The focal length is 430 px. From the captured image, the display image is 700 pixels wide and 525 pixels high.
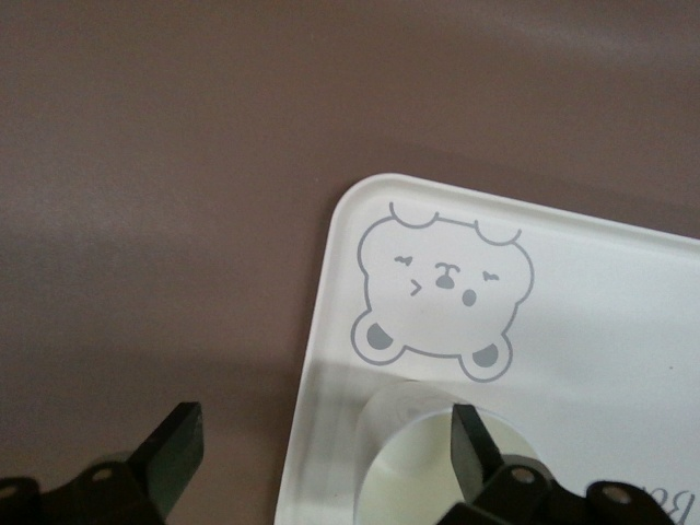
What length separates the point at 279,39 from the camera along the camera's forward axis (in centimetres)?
23.7

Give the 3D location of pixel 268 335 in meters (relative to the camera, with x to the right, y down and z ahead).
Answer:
(-0.046, 0.037, 0.232)

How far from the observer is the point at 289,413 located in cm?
23.2

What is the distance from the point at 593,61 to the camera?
10.04 inches

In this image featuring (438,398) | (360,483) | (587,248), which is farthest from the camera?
(587,248)

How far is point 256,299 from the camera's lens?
23.2 centimetres

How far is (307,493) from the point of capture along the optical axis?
227 millimetres

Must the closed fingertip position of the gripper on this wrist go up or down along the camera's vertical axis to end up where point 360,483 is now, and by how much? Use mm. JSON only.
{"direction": "down", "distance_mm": 32}

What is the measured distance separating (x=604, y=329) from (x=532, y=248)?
2.58 inches

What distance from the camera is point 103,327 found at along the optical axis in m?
0.22

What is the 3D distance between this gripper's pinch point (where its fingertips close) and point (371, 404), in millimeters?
67

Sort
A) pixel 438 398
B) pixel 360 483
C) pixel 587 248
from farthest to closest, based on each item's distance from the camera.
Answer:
pixel 587 248
pixel 438 398
pixel 360 483

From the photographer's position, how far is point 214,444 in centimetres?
22.8

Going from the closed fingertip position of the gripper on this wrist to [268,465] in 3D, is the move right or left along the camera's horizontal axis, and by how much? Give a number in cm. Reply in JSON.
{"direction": "left", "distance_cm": 3.6}

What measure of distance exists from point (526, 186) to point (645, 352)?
0.402ft

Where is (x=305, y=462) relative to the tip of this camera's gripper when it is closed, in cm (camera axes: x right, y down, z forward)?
(-1.5, 4.3, 6.4)

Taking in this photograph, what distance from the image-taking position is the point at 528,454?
0.23 m

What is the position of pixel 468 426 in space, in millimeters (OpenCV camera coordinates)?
(36, 50, 133)

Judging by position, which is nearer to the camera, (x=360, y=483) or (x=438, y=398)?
(x=360, y=483)

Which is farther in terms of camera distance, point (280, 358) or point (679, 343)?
point (679, 343)

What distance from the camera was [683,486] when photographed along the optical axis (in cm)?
25.2

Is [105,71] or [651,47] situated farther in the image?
[651,47]

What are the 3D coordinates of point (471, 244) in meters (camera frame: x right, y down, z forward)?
(0.067, -0.013, 0.241)

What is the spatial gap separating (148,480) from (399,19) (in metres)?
0.25

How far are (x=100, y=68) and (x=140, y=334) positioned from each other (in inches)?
5.70

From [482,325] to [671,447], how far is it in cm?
13.9

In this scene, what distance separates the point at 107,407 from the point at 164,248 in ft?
0.29
